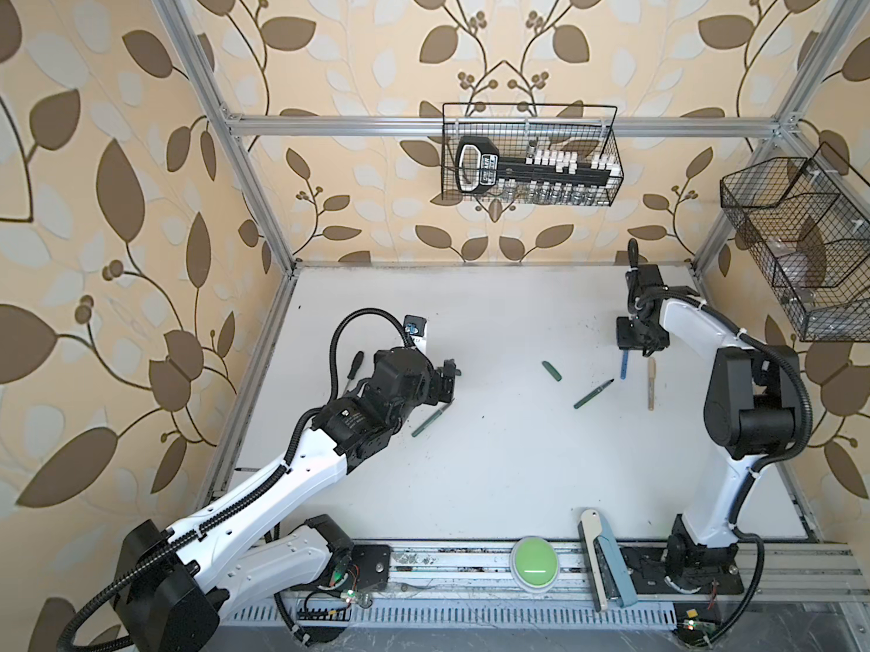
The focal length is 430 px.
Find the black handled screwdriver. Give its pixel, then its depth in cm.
(352, 372), 99.8 cm
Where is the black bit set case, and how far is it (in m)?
(539, 176), 0.846 m
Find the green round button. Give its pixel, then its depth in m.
(534, 567), 0.733 m
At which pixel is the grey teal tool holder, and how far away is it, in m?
(609, 579), 0.718 m
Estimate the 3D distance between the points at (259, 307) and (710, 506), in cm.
105.0
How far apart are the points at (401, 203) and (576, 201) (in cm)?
44.8
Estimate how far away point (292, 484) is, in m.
0.478
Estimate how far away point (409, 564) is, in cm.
76.2
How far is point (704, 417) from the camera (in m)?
0.582
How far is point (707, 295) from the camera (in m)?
1.209
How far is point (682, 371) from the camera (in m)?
1.003
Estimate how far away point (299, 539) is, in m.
0.621
